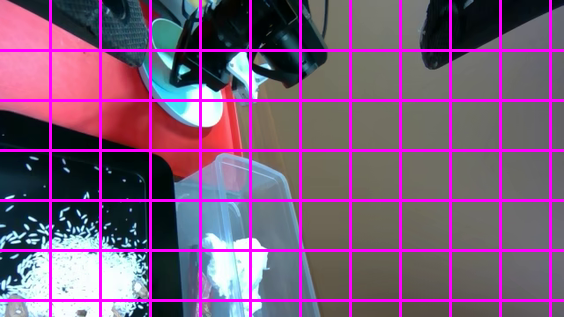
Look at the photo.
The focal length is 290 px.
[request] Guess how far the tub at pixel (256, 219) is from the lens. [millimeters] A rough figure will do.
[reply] 504
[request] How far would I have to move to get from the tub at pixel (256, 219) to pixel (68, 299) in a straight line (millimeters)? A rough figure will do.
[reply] 292
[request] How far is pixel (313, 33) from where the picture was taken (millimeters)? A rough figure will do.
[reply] 311
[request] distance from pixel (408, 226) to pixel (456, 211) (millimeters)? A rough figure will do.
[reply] 97
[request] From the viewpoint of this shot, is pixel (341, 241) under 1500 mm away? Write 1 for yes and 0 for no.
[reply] 1
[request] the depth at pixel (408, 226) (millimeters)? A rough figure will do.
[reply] 604
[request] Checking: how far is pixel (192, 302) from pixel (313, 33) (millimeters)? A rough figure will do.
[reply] 340
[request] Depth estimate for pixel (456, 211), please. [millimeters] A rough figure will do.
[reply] 566
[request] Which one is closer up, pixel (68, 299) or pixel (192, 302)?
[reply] pixel (68, 299)
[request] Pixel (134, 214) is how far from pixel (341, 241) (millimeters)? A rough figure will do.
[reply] 473
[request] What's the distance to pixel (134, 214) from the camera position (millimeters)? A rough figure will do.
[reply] 335
